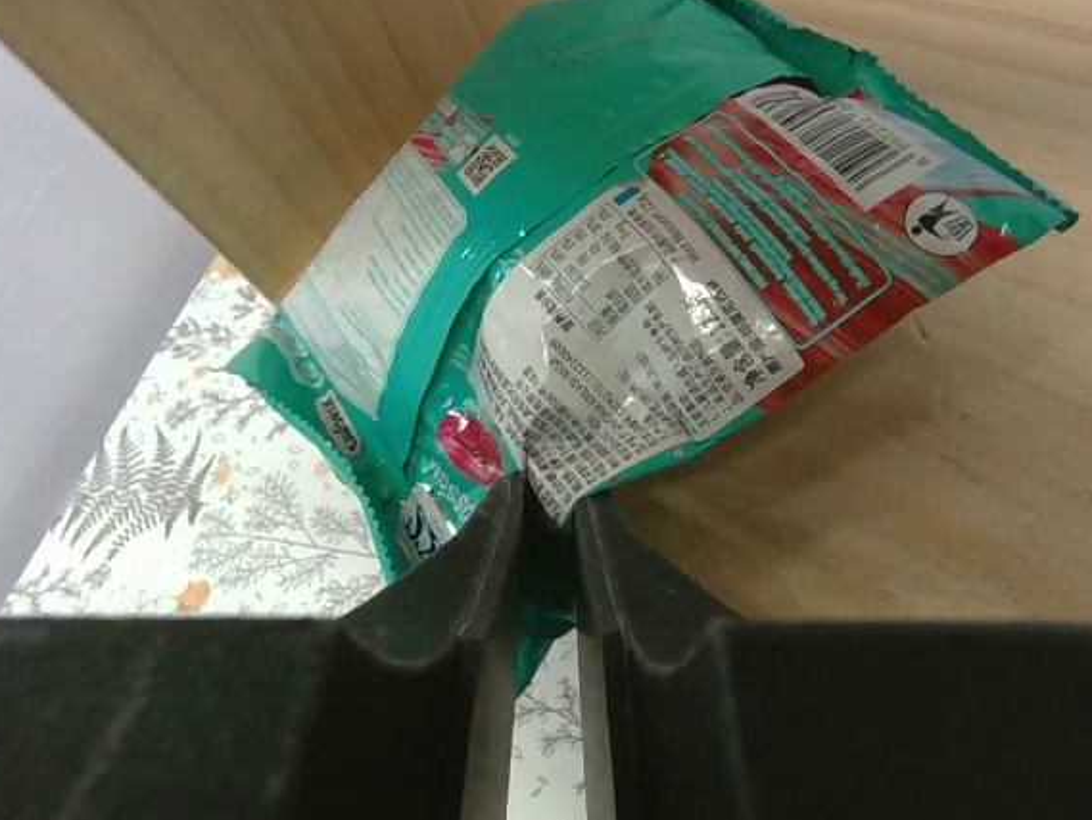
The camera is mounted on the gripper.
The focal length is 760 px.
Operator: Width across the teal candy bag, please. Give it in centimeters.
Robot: 15 centimetres
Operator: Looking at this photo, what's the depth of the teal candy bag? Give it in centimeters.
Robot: 14 centimetres
